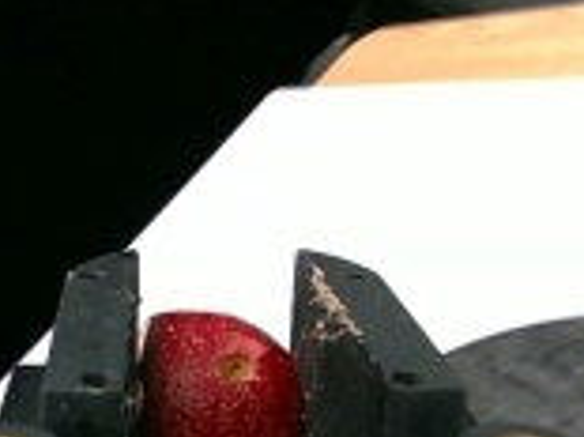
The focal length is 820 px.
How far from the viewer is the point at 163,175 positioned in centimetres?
114.0

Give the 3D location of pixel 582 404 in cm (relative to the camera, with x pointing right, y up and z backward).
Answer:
(9.2, -6.1, -28.0)

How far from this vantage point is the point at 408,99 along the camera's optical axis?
20.47 inches

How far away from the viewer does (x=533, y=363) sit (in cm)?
29.7

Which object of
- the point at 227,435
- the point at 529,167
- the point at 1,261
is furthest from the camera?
the point at 1,261

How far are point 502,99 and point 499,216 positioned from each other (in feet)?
0.310

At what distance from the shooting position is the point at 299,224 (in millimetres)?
484

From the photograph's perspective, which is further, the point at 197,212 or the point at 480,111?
the point at 197,212

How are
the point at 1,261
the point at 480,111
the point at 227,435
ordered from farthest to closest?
the point at 1,261 → the point at 480,111 → the point at 227,435

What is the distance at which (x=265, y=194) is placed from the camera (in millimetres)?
534

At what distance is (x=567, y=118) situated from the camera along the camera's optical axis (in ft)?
1.381

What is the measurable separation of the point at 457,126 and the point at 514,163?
0.197 feet

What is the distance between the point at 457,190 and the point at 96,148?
0.741 meters

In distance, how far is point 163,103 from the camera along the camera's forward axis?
1129mm

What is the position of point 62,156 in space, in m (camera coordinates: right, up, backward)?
(-0.304, 0.083, -1.055)

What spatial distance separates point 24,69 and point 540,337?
2.853ft

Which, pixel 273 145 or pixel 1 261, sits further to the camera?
pixel 1 261

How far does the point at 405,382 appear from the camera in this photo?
77mm

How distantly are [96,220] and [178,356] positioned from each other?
103.0 centimetres

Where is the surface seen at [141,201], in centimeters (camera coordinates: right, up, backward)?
(-21.1, 2.3, -112.4)

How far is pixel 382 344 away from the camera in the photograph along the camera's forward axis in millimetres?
81

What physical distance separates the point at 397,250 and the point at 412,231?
0.013 meters
